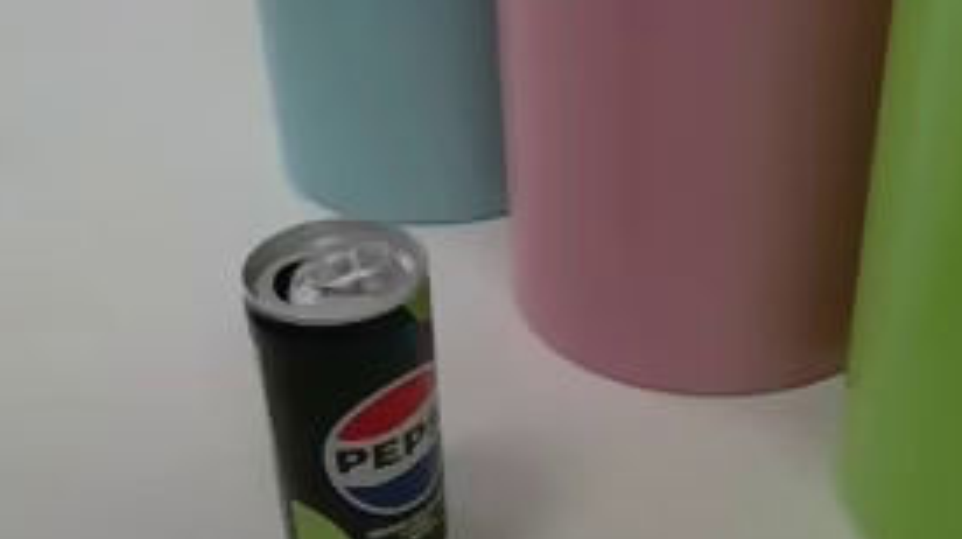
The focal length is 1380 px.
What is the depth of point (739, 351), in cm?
47.3
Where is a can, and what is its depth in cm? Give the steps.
Location: (344, 341)
Edge pixels: (272, 410), (435, 395)
Size in pixels = √((435 - 272)² + (410 - 395)²) = 164 px
True size ≈ 4.6 cm
Depth = focal length × true size / size in pixels = 1380 × 4.6 / 164 = 38.7 cm
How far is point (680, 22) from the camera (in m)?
0.404
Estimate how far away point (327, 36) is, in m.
0.549
